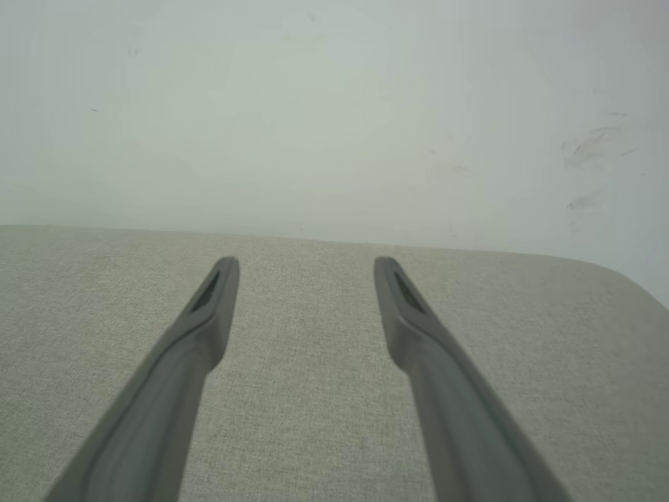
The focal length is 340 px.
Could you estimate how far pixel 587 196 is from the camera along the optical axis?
589mm

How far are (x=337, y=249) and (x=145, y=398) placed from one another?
1.329 feet

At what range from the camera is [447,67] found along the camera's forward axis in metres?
0.504

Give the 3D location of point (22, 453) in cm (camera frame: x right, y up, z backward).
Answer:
(-21.2, -13.9, -20.5)

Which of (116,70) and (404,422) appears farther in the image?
(116,70)

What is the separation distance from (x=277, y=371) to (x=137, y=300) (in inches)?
7.03

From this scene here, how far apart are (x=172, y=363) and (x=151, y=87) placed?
62.1cm

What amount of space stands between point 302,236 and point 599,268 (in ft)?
1.509

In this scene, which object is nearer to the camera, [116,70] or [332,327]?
[332,327]

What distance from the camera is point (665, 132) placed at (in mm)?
530

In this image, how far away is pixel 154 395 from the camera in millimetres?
62

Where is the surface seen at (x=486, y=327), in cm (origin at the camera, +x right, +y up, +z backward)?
(14.4, -7.2, -33.7)

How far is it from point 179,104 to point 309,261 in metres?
0.371

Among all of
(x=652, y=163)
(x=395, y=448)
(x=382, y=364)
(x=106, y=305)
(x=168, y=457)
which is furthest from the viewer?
(x=652, y=163)

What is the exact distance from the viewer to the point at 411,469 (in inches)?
8.67

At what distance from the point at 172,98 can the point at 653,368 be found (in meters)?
0.702

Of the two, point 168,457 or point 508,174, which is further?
point 508,174

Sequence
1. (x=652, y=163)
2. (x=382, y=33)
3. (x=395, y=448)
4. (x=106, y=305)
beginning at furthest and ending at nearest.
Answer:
1. (x=652, y=163)
2. (x=382, y=33)
3. (x=106, y=305)
4. (x=395, y=448)

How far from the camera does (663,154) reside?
0.546m

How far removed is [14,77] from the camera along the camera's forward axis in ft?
1.762

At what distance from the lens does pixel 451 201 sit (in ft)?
1.995

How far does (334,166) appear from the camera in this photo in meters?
0.587

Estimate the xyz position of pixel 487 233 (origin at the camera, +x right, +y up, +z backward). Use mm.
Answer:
(272, 31, -633)
